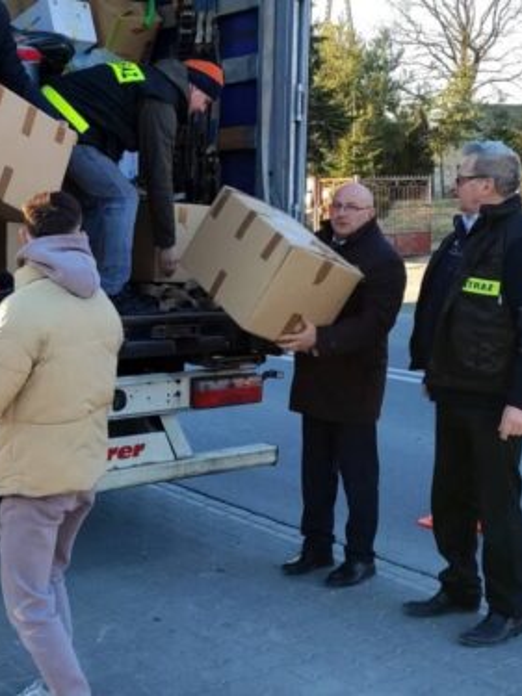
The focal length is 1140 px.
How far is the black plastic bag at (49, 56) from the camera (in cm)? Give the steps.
Edge pixels: (18, 53), (76, 53)
True span ≈ 29.4 cm
Apparent span = 76 − 18 = 58 px
Distance from the camera = focal length × true span / apparent span = 1140 × 29.4 / 58 = 577.9 cm
